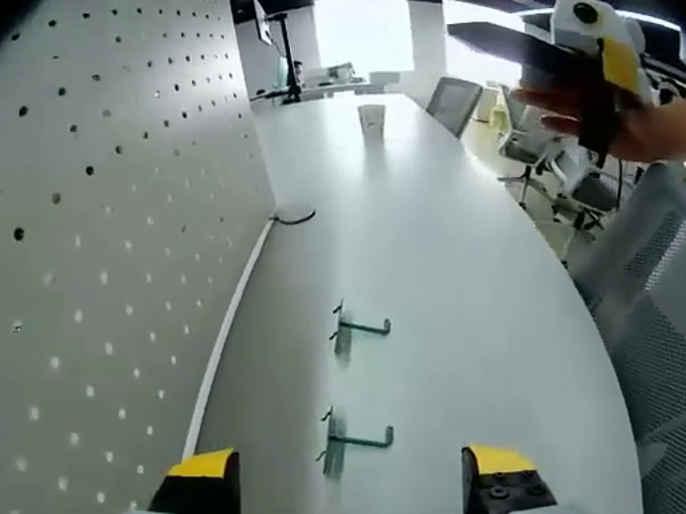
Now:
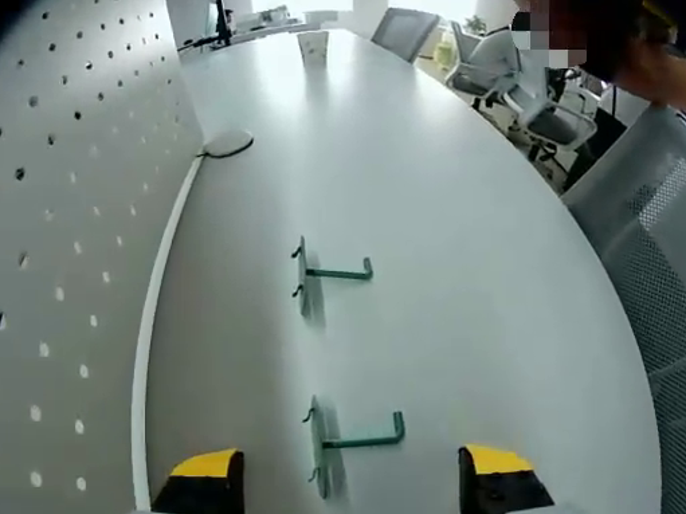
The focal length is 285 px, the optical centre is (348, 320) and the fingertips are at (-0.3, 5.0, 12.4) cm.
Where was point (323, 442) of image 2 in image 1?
[330, 435]
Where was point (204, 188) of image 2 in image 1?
[273, 250]
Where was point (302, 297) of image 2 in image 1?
[336, 341]
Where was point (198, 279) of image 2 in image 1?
[260, 319]
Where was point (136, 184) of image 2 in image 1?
[202, 231]
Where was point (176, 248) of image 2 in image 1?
[245, 298]
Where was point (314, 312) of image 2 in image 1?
[344, 352]
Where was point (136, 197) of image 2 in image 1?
[201, 245]
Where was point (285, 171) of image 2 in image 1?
[339, 239]
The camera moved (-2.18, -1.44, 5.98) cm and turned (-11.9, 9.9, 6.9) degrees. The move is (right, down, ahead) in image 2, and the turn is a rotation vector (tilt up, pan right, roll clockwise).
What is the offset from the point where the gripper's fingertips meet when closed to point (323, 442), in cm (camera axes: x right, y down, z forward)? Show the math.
In image 1: (330, 435)
Lens distortion: small
Without the rotation = (330, 435) rotated by (11.9, -9.9, -6.9) degrees = (292, 376)
Parallax in y = 376 − 442 = -66 px
Pixels from centre = 376 − 320 = 56 px
Depth = (focal length × move down − pixels from centre × move ahead) / parallax = (285 × (-1.44) − 56 × 5.98) / (-66) = (-410.4 − 334.88) / (-66) = -745.28 / (-66) = 11.3 cm
Right of the camera ≈ -1.0 cm
Down from the camera ≈ 5.2 cm
From the fingertips = (right, down, depth) − fingertips = (-1.0, 5.2, 11.3) − (-0.3, 5.0, 12.4) = (-0.7, 0.2, -1.1) cm
Between the fingers? yes
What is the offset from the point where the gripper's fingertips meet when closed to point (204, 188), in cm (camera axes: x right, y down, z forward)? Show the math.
In image 1: (273, 250)
Lens distortion: too large to triangulate
Depth ≈ 20.9 cm
Right of the camera ≈ -12.7 cm
Down from the camera ≈ -11.7 cm
From the fingertips = (right, down, depth) − fingertips = (-12.7, -11.7, 20.9) − (-0.3, 5.0, 12.4) = (-12.4, -16.7, 8.5) cm
Between the fingers? no
